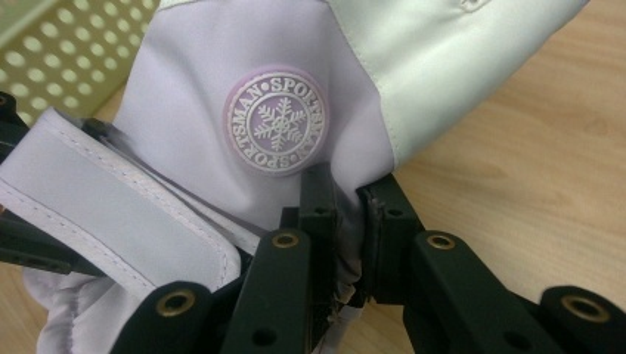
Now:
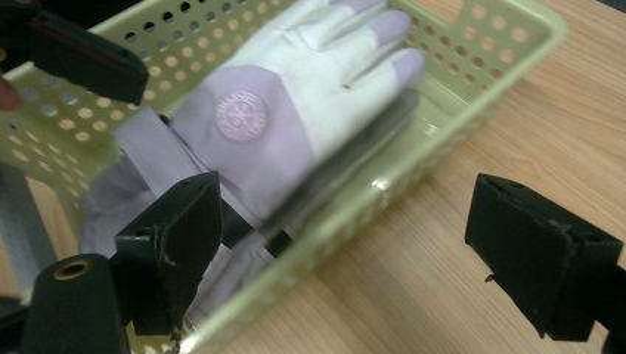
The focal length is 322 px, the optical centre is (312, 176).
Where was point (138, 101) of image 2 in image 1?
moved
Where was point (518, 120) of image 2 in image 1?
out of view
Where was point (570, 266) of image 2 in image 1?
on the gripper
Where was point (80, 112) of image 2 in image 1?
out of view
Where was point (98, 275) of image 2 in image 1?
on the gripper
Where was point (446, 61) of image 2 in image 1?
out of view
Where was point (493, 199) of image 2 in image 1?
on the gripper
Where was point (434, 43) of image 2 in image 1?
out of view
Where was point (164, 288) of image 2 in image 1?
on the gripper
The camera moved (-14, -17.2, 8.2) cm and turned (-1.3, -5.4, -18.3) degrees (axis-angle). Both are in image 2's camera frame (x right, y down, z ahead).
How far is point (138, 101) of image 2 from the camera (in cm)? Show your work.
In image 1: it moved, so can't triangulate
Depth by eye ≈ 14.4 cm
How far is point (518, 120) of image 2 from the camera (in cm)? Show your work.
In image 1: out of view, so can't triangulate
Depth by eye ≈ 24.4 cm
